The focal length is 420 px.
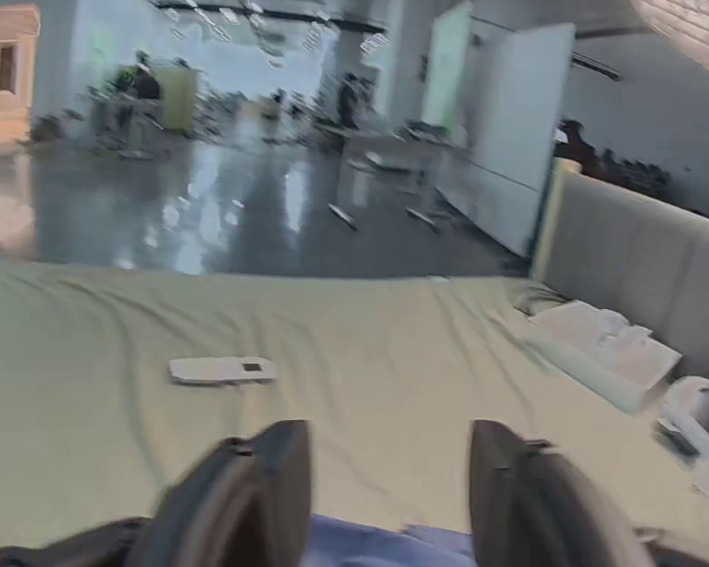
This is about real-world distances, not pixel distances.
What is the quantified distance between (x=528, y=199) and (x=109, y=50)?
664.6 centimetres

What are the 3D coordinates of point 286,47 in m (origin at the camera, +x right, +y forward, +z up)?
(-1.262, 6.330, 4.020)

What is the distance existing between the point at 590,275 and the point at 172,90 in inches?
254.83

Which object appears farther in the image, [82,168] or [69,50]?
[69,50]

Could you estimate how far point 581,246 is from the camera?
101.5 cm

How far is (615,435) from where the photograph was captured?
1.882 ft

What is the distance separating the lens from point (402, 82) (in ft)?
17.864

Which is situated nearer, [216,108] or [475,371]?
[475,371]

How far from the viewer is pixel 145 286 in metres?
0.876

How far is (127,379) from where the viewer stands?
591 millimetres

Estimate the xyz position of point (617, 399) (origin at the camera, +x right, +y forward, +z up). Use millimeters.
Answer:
(478, 647, -226)

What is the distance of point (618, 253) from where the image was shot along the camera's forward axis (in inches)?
34.78

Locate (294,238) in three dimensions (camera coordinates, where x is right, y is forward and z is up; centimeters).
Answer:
(-42.0, 285.0, 30.7)

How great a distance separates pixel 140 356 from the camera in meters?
0.651

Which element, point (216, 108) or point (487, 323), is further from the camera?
point (216, 108)

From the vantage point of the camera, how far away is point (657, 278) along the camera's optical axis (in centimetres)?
76.7

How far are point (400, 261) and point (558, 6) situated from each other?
20.004 feet

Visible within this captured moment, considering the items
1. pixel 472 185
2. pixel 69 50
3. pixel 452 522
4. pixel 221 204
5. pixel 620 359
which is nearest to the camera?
pixel 452 522

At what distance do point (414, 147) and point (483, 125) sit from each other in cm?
83.8

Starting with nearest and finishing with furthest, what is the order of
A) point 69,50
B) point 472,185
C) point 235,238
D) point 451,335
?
point 451,335 < point 235,238 < point 472,185 < point 69,50

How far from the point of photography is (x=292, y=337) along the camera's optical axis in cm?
78.2

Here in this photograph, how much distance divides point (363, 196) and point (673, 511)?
12.545 ft

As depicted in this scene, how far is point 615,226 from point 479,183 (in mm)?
2932
